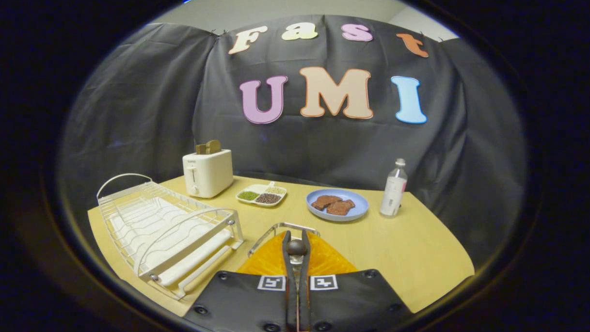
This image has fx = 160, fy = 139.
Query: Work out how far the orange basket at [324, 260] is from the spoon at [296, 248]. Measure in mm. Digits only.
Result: 25
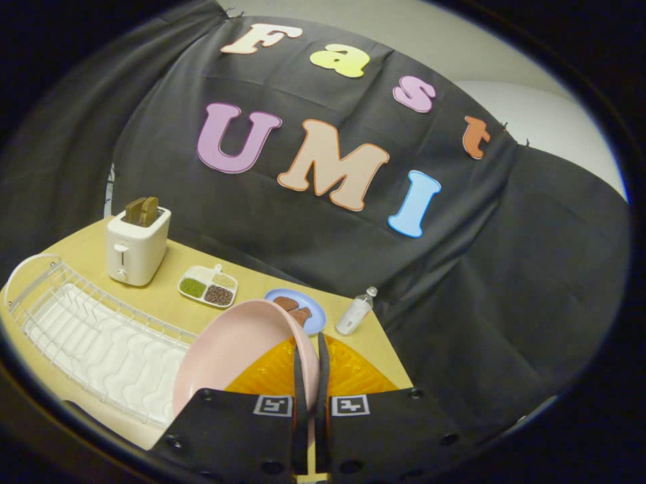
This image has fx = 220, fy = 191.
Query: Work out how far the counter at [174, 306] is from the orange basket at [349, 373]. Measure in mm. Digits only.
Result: 537
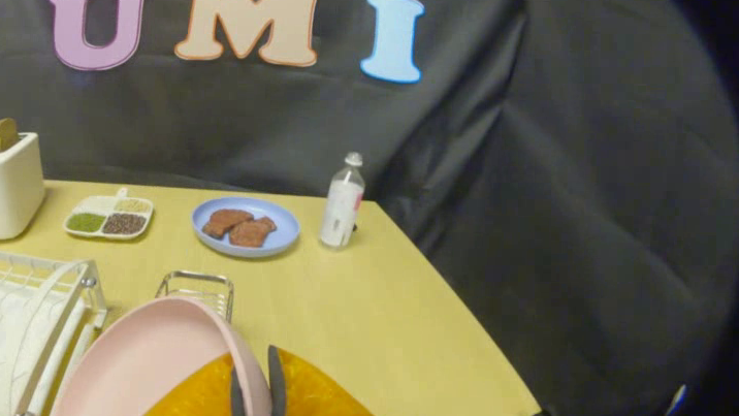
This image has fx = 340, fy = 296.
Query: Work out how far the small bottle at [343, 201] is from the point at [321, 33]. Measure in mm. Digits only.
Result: 533
